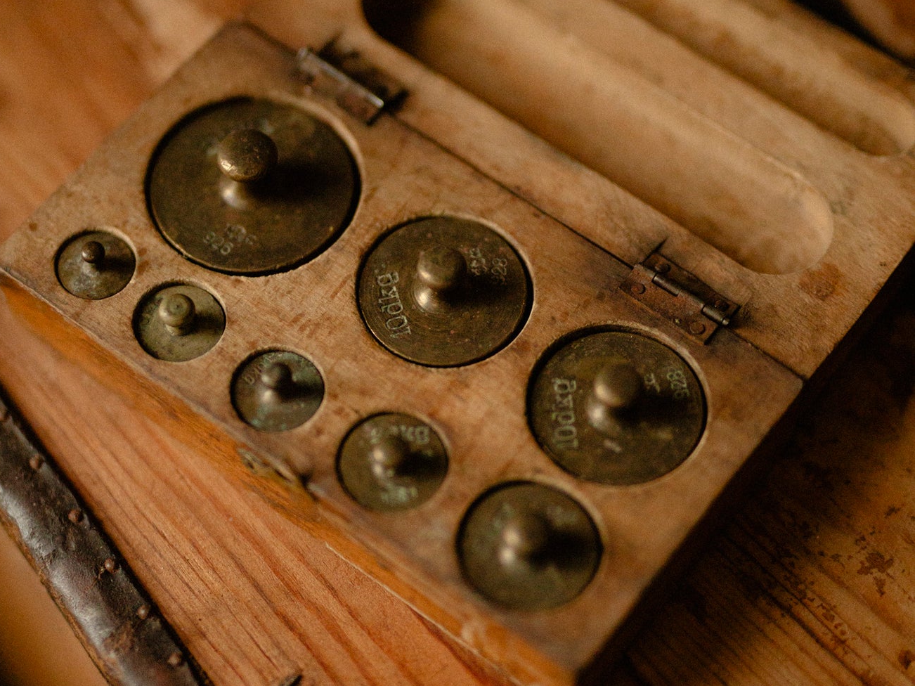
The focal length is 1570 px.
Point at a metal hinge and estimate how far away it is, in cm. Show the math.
Location: (679, 297)
Edges: (631, 269), (727, 325)
Apparent size = √((727 − 631)² + (325 − 269)²) = 111 px
Actual size ≈ 1.9 cm
Depth = focal length × actual size / apparent size = 1570 × 1.9 / 111 = 26.9 cm
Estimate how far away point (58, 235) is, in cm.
27.4
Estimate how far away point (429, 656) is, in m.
0.271
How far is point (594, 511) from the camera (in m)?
0.251
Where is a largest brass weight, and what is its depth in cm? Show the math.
Location: (251, 186)
Edges: (147, 192), (355, 181)
Apparent size = √((355 − 147)² + (192 − 181)²) = 208 px
Actual size ≈ 3.7 cm
Depth = focal length × actual size / apparent size = 1570 × 3.7 / 208 = 27.9 cm
